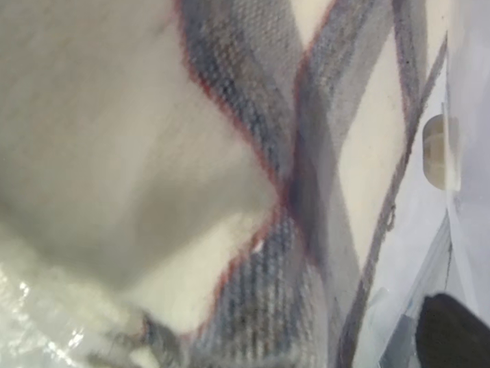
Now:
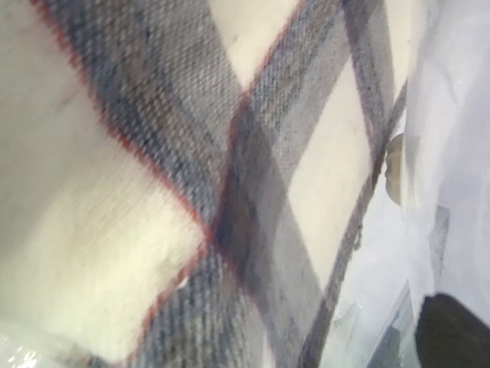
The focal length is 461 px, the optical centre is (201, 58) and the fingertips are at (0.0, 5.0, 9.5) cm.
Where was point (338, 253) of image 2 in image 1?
[374, 233]
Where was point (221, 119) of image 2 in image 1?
[286, 77]
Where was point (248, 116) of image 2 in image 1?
[308, 77]
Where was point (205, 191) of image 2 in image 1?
[279, 149]
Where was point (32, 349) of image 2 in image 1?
[82, 322]
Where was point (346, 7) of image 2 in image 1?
out of view
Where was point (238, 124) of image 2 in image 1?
[300, 84]
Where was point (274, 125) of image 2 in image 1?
[329, 90]
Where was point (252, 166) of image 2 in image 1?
[313, 130]
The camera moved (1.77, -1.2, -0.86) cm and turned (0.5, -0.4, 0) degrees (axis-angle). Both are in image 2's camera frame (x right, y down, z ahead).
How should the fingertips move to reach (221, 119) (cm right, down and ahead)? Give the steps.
Match in image 1: (286, 77)
Lens distortion: small
Without the rotation = (286, 77) rotated by (-0.5, 0.4, 0) degrees = (289, 81)
Shift in x = 289 - 221 = 68 px
Pixels from centre = 289 - 201 = 88 px
Depth = (focal length * move right - pixels from centre * move ahead) / shift = (461 * 1.77 - 88 * (-0.86)) / 68 = (815.97 - (-75.68)) / 68 = 891.65 / 68 = 13.1 cm
Right of the camera = (x - centre x) * depth / focal length = (221 - 201) * 13.1 / 461 = 0.6 cm
Down from the camera = (y - centre y) * depth / focal length = (119 - 58) * 13.1 / 461 = 1.7 cm
From the fingertips = (right, down, depth) - fingertips = (0.6, 1.7, 13.1) - (0.0, 5.0, 9.5) = (0.6, -3.3, 3.6) cm
Between the fingers? no
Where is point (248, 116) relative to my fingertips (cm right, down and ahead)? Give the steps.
Match in image 1: (308, 77)
Lens distortion: small
Without the rotation = (308, 77) rotated by (-0.5, 0.4, 0) degrees = (311, 81)
Shift in x = 311 - 248 = 63 px
Pixels from centre = 311 - 201 = 110 px
Depth = (focal length * move right - pixels from centre * move ahead) / shift = (461 * 1.77 - 110 * (-0.86)) / 63 = (815.97 - (-94.6)) / 63 = 910.57 / 63 = 14.5 cm
Right of the camera = (x - centre x) * depth / focal length = (248 - 201) * 14.5 / 461 = 1.5 cm
Down from the camera = (y - centre y) * depth / focal length = (116 - 58) * 14.5 / 461 = 1.8 cm
From the fingertips = (right, down, depth) - fingertips = (1.5, 1.8, 14.5) - (0.0, 5.0, 9.5) = (1.5, -3.2, 5.0) cm
Between the fingers? no
